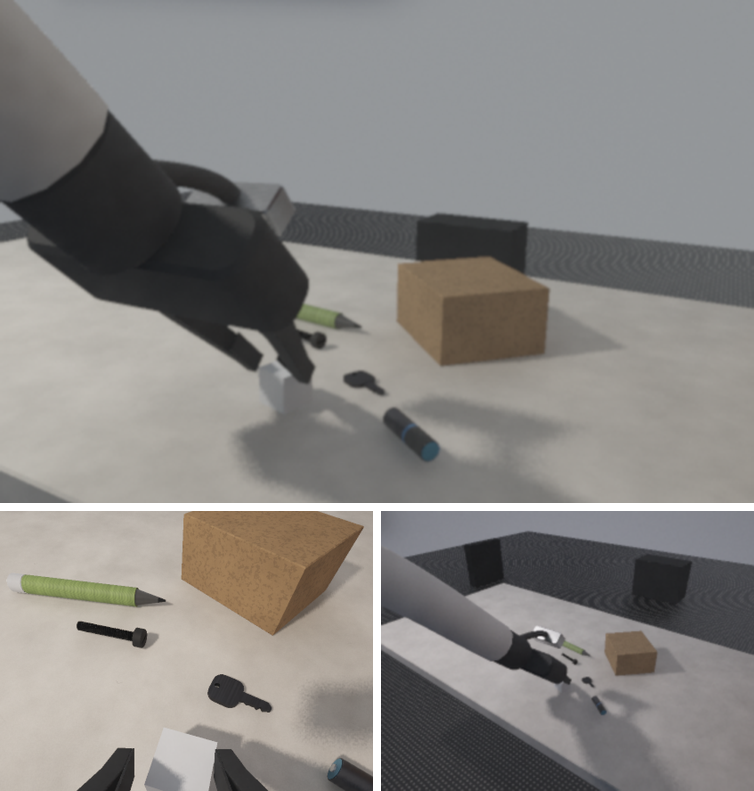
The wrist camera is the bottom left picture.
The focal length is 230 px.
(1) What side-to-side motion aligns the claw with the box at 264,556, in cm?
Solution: right: 6.4 cm
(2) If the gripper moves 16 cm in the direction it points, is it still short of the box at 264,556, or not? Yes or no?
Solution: no
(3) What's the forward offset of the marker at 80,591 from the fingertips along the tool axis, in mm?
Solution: 114 mm
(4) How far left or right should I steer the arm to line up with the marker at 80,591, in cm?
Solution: left: 8.5 cm
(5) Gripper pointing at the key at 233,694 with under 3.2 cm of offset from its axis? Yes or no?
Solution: no
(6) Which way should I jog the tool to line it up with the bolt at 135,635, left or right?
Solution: left
